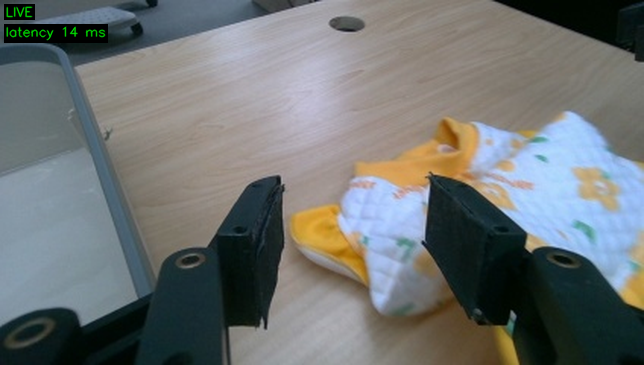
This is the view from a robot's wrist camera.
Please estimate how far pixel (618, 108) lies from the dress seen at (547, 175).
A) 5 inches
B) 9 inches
B
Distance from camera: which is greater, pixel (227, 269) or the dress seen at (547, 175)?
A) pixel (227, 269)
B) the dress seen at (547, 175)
B
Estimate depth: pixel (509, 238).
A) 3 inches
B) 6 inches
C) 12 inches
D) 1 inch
A
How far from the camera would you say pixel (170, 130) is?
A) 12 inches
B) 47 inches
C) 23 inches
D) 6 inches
A
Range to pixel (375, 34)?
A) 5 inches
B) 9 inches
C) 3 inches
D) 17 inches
D
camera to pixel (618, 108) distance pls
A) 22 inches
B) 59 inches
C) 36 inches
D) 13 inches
D
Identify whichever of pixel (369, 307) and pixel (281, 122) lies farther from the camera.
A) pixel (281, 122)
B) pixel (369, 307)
A
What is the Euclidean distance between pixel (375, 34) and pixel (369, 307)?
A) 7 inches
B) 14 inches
B
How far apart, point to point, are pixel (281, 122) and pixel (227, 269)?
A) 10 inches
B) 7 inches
A
